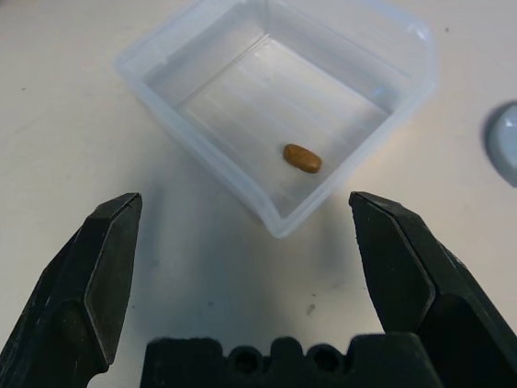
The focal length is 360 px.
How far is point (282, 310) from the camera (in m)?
0.15
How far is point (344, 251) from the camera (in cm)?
15.9
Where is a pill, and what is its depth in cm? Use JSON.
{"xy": [303, 159], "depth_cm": 17.3}
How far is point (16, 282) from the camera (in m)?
0.18
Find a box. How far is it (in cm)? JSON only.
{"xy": [205, 65], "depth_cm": 21.8}
